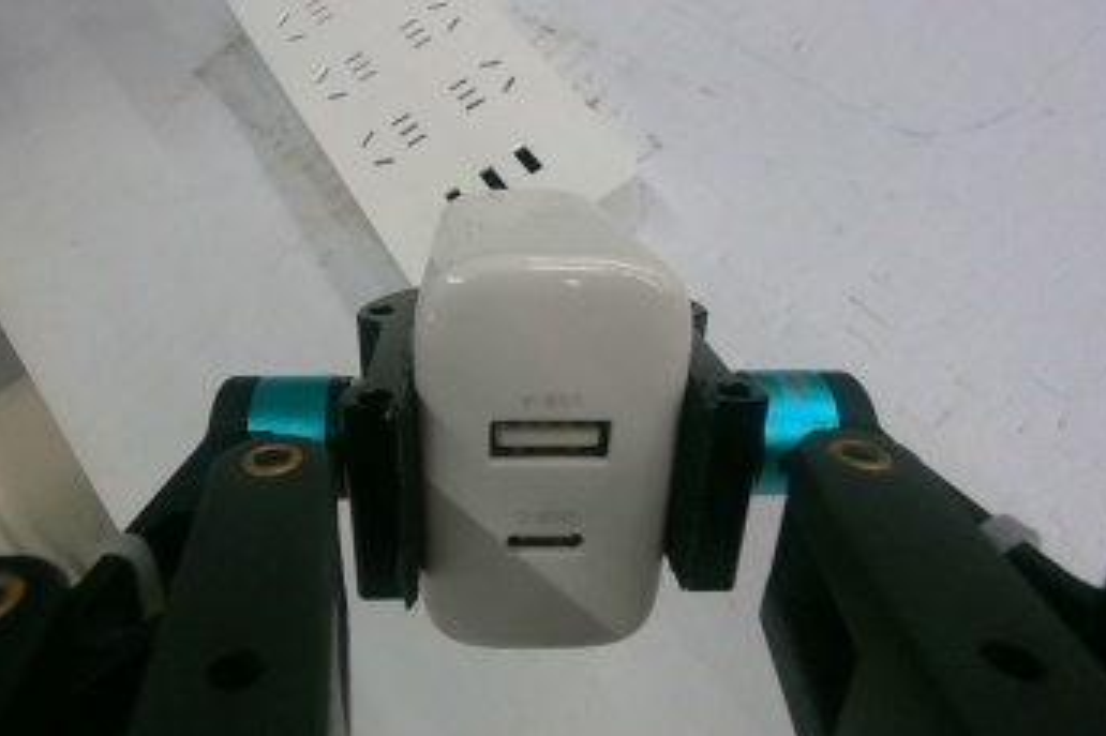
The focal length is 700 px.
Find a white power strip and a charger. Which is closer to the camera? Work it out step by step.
White power strip: pixel (438, 107), depth ≈ 25.8 cm
Charger: pixel (551, 319), depth ≈ 8.4 cm
Comparison: 8.4 < 25.8
Closer to the camera: charger
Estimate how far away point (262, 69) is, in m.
0.330
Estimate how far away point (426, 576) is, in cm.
10.1
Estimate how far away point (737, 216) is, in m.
0.248
